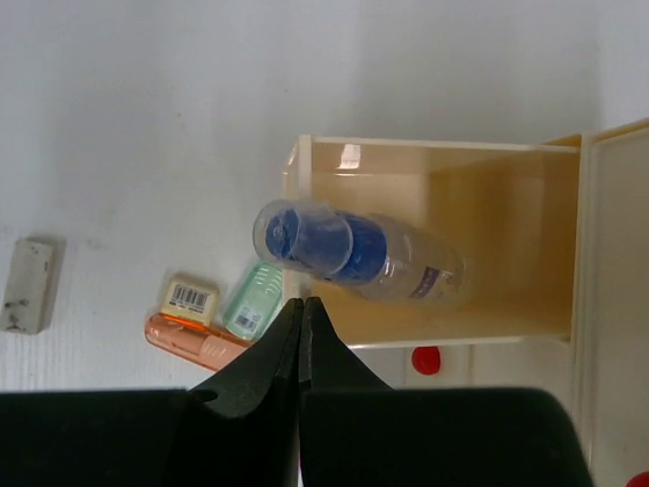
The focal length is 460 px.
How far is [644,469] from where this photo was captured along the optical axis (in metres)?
0.137

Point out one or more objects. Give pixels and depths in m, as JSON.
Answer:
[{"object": "pulled-out drawer", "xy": [436, 148], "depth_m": 0.173}, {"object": "blue-capped bottle", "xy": [355, 252], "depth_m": 0.142}]

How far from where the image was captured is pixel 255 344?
0.103 m

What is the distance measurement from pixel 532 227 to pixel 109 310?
0.245m

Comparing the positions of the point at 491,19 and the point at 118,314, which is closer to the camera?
the point at 118,314

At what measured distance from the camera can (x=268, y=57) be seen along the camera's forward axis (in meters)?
0.299

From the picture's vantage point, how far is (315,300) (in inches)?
5.48

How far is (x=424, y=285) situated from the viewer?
183 mm

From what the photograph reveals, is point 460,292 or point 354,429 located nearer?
point 354,429

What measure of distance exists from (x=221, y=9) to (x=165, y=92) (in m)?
0.065

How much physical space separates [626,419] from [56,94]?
12.70 inches

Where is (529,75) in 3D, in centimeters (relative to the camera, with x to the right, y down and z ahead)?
(15.2, -12.4, 34.0)

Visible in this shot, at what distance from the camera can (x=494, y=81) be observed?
33.4cm

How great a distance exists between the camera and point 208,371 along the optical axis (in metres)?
0.293

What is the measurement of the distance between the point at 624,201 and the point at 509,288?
8.0cm

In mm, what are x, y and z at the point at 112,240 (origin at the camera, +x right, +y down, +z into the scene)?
(-130, -2, 280)

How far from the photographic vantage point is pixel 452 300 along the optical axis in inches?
8.04

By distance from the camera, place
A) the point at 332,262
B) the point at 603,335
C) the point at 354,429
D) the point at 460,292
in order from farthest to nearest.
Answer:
the point at 460,292 → the point at 603,335 → the point at 332,262 → the point at 354,429
